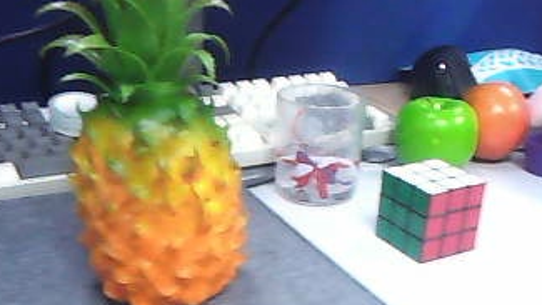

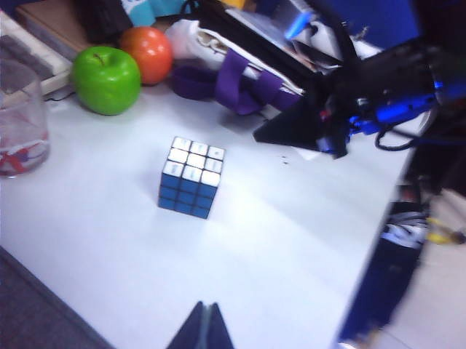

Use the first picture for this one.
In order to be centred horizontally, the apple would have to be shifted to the left.
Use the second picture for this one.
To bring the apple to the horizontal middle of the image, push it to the right.
